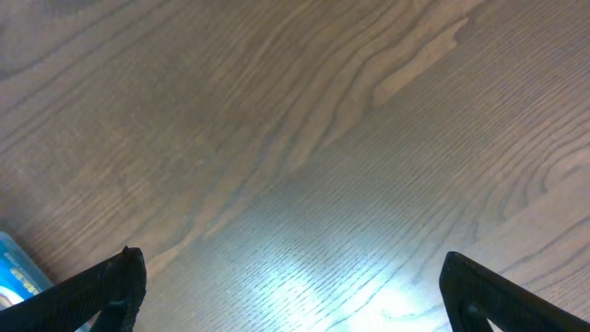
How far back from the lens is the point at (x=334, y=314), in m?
Roughly 0.327 metres from the viewpoint.
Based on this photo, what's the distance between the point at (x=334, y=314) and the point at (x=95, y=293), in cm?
I get 30.2 centimetres.
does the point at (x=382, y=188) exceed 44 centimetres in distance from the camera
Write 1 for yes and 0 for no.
0
